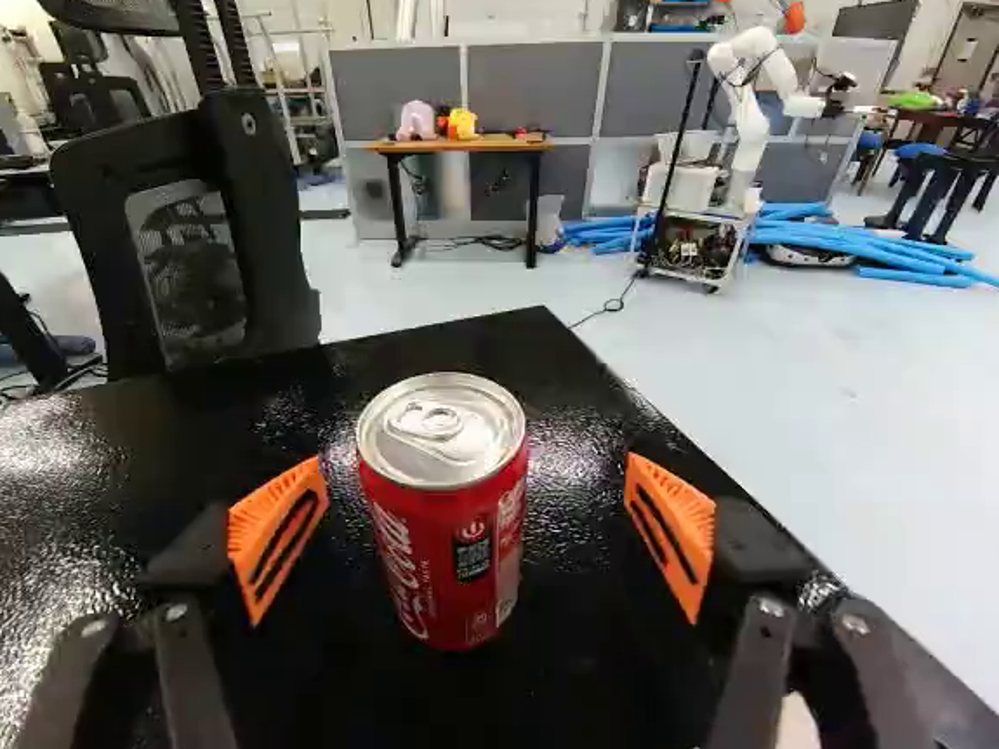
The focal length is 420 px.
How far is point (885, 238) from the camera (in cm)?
250.8
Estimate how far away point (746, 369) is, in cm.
177.4
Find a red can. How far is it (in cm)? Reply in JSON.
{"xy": [449, 546], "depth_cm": 13.2}
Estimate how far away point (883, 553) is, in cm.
108.1
